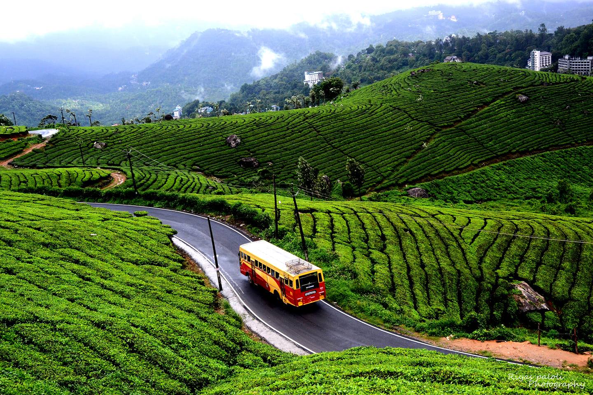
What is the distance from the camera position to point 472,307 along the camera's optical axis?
29.6 meters

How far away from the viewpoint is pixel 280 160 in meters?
75.7

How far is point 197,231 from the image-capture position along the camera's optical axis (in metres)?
41.1

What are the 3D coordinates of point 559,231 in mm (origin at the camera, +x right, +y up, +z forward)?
(26338, -3444, 39781)

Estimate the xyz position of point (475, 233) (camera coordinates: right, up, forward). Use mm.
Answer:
(17710, -3599, 39219)

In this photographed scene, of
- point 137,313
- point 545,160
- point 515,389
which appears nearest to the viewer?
point 515,389

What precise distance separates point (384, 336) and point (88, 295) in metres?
17.9

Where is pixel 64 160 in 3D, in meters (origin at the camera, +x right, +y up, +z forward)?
(-41.45, 6.66, 70.94)

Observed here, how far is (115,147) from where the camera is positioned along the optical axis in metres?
78.1

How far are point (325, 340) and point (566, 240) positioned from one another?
26439 millimetres

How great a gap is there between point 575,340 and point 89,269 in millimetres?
30300

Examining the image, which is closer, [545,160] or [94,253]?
[94,253]

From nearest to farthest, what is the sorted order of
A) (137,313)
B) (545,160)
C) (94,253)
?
(137,313) → (94,253) → (545,160)

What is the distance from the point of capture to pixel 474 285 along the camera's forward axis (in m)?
31.9

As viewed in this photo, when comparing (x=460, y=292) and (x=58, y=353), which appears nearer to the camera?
(x=58, y=353)

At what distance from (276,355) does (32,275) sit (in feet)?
50.1

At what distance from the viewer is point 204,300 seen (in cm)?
2638

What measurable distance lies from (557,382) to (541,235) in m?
27.0

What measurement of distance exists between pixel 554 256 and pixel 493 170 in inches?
1695

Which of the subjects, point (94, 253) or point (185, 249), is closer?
point (94, 253)

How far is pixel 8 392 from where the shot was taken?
14414mm

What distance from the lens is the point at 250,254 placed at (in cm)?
2925

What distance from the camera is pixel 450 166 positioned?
75.3 meters
